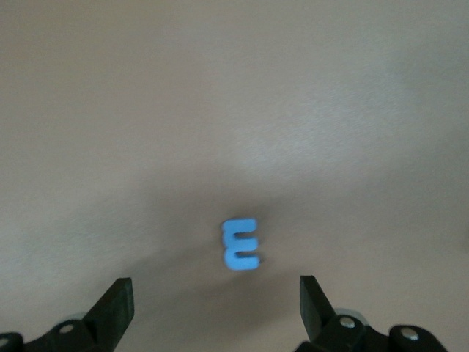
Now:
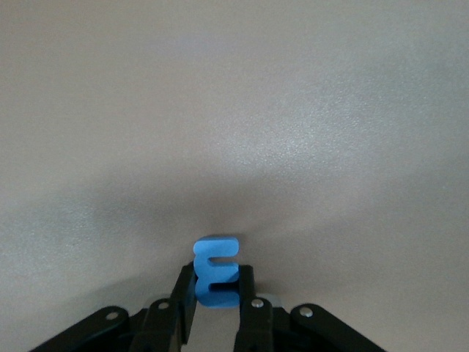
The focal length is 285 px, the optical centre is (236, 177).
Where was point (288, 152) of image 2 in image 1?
[295, 150]
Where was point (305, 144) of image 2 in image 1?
[307, 143]
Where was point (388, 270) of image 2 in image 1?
[375, 235]
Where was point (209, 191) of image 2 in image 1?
[237, 182]
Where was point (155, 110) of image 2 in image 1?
[194, 124]
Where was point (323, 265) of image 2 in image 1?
[325, 234]
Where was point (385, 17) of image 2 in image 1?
[362, 46]
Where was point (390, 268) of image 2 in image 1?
[376, 233]
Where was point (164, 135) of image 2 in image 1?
[201, 142]
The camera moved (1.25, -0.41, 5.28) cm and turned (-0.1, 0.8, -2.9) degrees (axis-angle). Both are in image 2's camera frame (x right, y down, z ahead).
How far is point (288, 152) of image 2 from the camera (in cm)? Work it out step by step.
In image 1: (295, 150)
Lens distortion: small
Corrected for the turn = (295, 150) rotated by (0.1, -0.8, 2.9) degrees = (292, 152)
Shift in x = 292 - 288 = 4 px, too small to triangulate
Depth by eye ~ 15.5 cm
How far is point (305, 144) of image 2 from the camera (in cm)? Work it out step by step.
In image 1: (307, 143)
Lens distortion: small
Corrected for the turn = (307, 143) rotated by (0.1, -0.8, 2.9) degrees = (304, 146)
Shift in y = 146 - 144 = 2 px, too small to triangulate
Depth by eye ~ 15.5 cm
